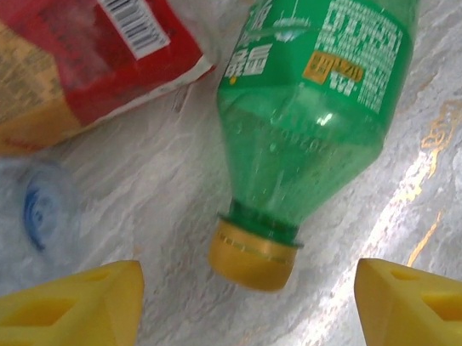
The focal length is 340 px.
the yellow cap actual length: 3 centimeters
the green label at (313, 34) / the yellow cap at (257, 263) distance: 7 centimeters
sensor-to-green bottle distance: 9 centimeters
